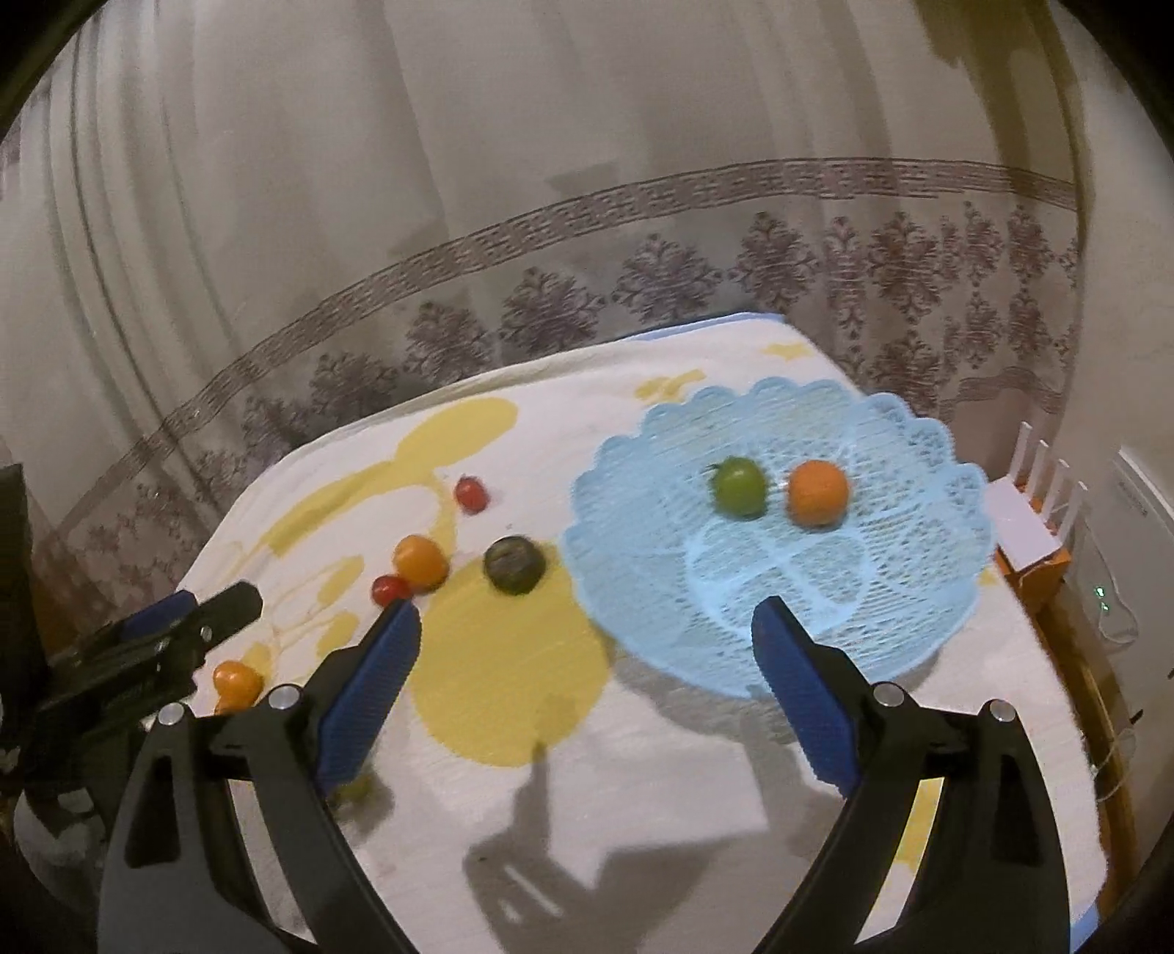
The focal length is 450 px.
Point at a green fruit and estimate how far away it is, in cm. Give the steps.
Pixel: (739, 486)
Edge pixels: (734, 518), (743, 457)
Size in pixels = √((743 - 734)² + (518 - 457)²) = 62 px
Physical size ≈ 3.6 cm
Depth = focal length · physical size / size in pixels = 450 · 3.6 / 62 = 26.1 cm
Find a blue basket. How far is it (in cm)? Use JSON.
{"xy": [881, 588], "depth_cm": 18.9}
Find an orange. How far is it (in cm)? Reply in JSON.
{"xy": [817, 492], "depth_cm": 22.2}
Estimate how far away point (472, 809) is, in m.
0.174
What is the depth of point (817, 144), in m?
0.335
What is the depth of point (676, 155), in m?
0.428
